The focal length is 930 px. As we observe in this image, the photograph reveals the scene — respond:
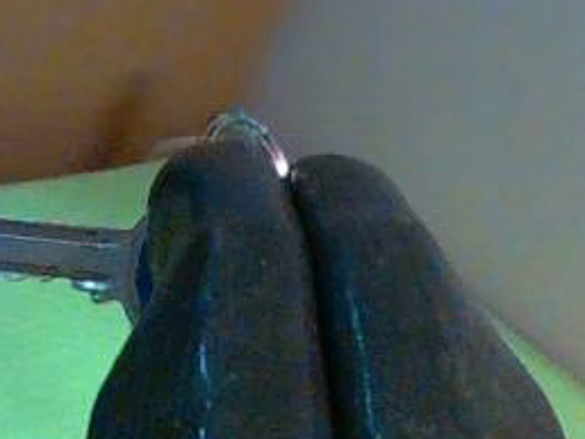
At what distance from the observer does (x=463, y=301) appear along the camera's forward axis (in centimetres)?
7.5

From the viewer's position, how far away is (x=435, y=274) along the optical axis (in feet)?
0.242

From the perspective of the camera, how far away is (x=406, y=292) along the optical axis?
0.230 ft

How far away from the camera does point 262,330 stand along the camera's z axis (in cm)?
6.5

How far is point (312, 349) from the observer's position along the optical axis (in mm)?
66

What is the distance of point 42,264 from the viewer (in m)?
0.114

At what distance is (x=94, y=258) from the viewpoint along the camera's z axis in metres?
0.108

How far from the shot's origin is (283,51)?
0.801m

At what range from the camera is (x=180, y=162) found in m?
0.089
